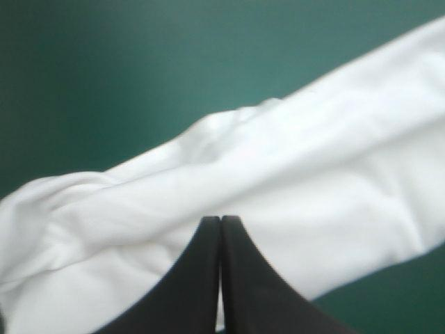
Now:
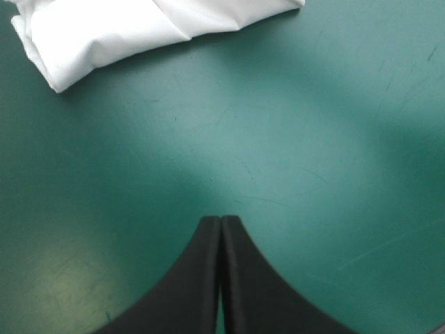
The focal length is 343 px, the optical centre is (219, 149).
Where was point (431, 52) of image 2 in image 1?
out of view
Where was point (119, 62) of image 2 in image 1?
out of view
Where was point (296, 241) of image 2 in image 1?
out of view
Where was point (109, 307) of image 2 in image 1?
out of view
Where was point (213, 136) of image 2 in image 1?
out of view
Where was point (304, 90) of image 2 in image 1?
out of view
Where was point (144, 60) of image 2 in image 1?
out of view
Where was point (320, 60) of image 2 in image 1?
out of view
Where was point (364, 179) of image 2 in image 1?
out of view
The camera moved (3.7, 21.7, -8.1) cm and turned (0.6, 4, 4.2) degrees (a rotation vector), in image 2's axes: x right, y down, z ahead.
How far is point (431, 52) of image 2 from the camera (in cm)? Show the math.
Same point in image 1: out of view, so can't triangulate
Depth: about 33.5 cm
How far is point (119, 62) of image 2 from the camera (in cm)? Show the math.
Same point in image 1: out of view, so can't triangulate
Depth: about 31.8 cm
